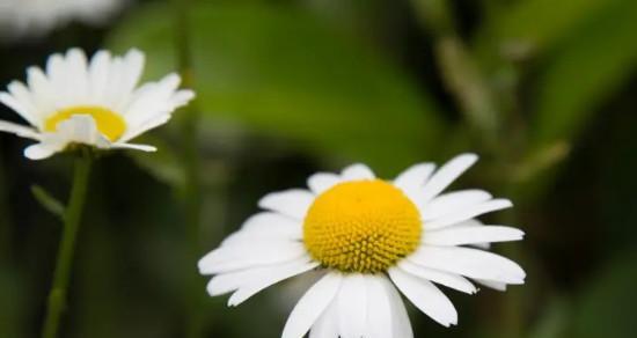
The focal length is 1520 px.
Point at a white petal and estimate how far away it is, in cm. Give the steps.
Pixel: (469, 263)
Edges: (409, 256), (525, 273)
Size in the image = sqrt((525 - 409)**2 + (273 - 256)**2) = 117 px
Actual size ~ 1.6 cm
Distance = focal length * actual size / size in the image = 1520 * 1.6 / 117 = 20.8 cm
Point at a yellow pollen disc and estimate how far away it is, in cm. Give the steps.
Pixel: (361, 227)
Edges: (304, 232), (419, 221)
Size in the image = sqrt((419 - 304)**2 + (232 - 221)**2) = 116 px
Actual size ~ 1.6 cm
Distance = focal length * actual size / size in the image = 1520 * 1.6 / 116 = 21.0 cm
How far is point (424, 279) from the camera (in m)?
0.20
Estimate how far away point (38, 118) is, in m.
0.22
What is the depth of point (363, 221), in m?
0.21
